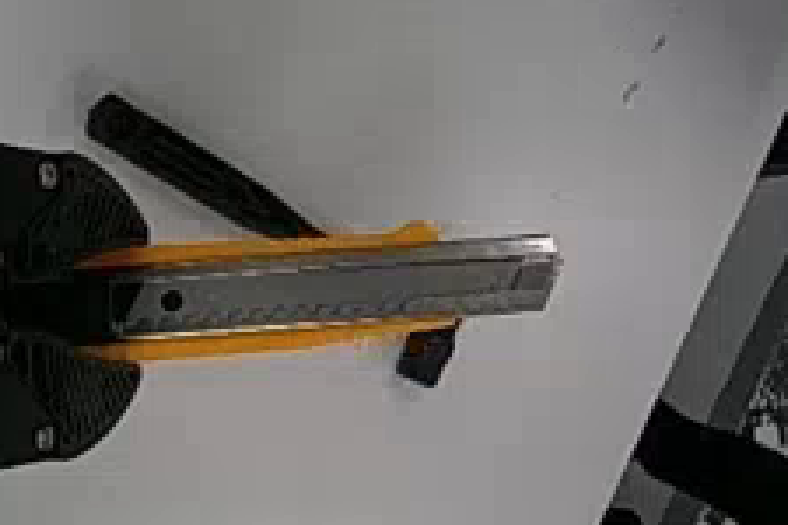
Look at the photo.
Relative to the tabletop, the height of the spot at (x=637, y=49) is 0.0 cm.
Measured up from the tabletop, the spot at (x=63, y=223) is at 14.6 cm.
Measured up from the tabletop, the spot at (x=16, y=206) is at 15.3 cm.
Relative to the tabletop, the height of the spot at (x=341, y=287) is 16.9 cm.
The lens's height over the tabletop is 33.1 cm.
